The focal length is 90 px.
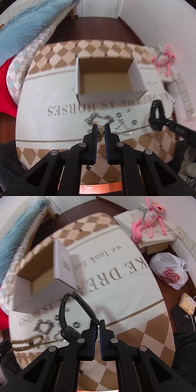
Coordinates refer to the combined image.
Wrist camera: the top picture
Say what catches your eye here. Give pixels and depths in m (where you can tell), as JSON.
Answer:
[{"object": "thinner silver chain", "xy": [122, 129]}, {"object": "open white cardboard box", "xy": [108, 94], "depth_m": 0.217}, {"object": "blurred chunky silver chain bracelet", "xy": [94, 117]}, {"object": "cream tablecloth", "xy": [42, 120], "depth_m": 0.234}, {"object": "speckled tan wooden bead bracelet", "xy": [100, 131]}, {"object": "black watch-like wristband", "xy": [157, 114]}]

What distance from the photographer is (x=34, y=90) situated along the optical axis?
0.882ft

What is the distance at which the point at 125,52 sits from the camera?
37.4 cm

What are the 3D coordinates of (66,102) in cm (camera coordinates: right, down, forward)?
(-9.5, 1.2, 26.3)

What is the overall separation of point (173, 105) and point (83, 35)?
1416mm

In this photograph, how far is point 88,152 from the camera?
6.5 cm

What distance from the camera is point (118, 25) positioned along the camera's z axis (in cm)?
141.0

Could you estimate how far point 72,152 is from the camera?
0.060m

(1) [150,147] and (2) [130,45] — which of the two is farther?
(2) [130,45]

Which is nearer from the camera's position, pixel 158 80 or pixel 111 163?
pixel 111 163

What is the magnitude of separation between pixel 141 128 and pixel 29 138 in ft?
1.129

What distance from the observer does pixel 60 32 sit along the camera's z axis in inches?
46.03

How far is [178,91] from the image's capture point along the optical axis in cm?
62.7

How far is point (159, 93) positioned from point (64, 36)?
1.421 meters

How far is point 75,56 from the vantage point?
0.340 metres

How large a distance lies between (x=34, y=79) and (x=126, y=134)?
0.369 meters

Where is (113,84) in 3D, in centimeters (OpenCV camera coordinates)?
(5.0, -4.4, 29.7)

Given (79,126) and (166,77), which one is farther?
(166,77)
